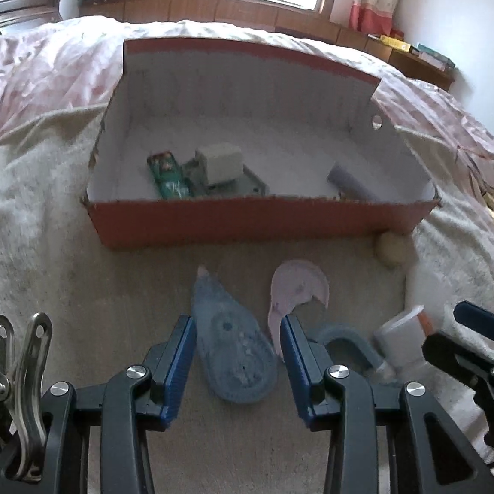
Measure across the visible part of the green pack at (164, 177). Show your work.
Physical span: about 2.3 cm
Edge pixels: (154, 182), (182, 171)
Apparent span = sqrt((182 - 154)^2 + (182 - 171)^2) = 30 px
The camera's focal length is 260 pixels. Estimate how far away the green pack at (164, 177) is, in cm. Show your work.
Depth = focal length * physical span / apparent span = 260 * 2.3 / 30 = 19.9 cm
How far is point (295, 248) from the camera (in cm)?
19.2
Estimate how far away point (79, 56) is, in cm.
30.4
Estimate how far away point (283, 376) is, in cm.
14.6
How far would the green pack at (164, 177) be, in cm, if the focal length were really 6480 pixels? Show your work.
Depth = focal length * physical span / apparent span = 6480 * 2.3 / 30 = 496.8 cm
